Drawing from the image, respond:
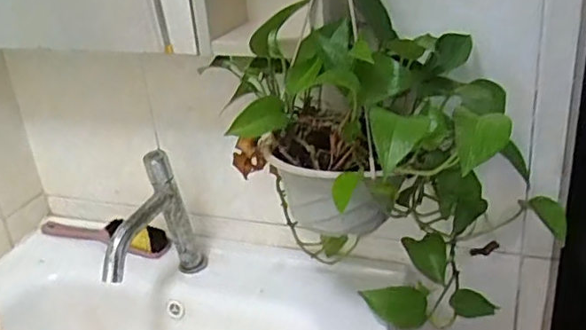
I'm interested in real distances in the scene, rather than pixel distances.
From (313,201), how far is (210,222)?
335 millimetres

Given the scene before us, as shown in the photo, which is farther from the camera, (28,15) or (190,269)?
(28,15)

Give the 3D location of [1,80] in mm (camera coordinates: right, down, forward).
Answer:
(-418, -122, 881)

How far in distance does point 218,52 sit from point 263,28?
0.091 meters

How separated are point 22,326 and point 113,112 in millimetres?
317

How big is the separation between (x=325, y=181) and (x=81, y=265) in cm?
48.6

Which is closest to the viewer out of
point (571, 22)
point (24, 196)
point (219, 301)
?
point (571, 22)

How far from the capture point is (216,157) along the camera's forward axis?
880 mm

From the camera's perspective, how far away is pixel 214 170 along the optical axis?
0.880 metres

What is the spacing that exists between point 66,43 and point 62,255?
0.452 metres

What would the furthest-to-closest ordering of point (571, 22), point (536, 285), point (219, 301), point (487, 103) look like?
1. point (219, 301)
2. point (536, 285)
3. point (571, 22)
4. point (487, 103)

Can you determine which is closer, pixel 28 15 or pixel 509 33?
pixel 509 33

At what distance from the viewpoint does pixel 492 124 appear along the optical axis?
0.457 metres

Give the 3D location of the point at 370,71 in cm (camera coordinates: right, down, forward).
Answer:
(6.8, -8.3, 52.9)

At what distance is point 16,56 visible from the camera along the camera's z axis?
2.761 feet

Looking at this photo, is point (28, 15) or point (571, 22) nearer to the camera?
point (571, 22)

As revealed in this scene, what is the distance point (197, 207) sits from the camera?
0.900 meters

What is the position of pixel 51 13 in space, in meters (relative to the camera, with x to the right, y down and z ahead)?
(-0.449, -0.282, 1.140)

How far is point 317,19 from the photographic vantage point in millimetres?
620

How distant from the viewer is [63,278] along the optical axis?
876 mm

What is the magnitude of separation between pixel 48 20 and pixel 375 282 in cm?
78.2

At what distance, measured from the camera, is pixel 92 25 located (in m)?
1.202

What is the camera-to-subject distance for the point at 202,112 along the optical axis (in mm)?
859
